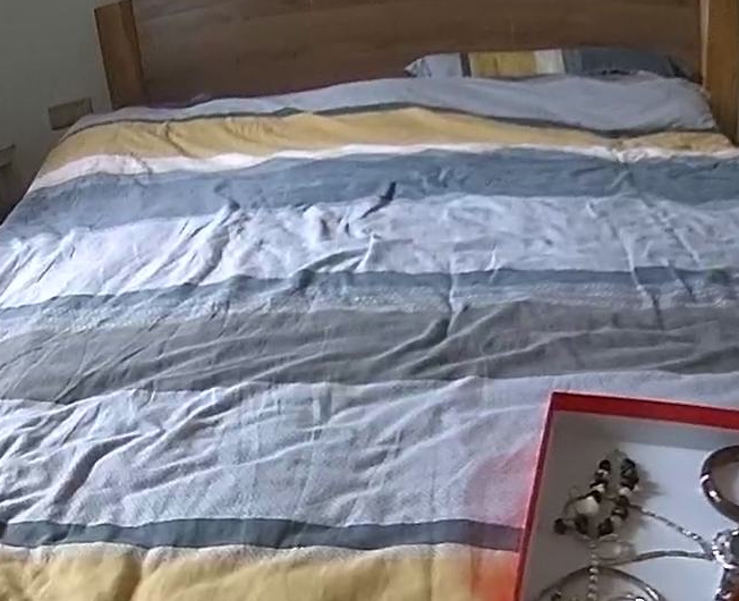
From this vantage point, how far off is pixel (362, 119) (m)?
About 1.592 metres from the camera.
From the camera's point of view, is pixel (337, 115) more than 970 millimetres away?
yes
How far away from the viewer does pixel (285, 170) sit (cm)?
Its depth is about 138.1 centimetres.
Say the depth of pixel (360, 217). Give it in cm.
The depth is 106.0 centimetres.
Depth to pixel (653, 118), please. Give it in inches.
61.7 inches, roughly.
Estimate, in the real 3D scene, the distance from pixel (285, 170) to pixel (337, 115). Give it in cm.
Straight line: 31.7 centimetres.
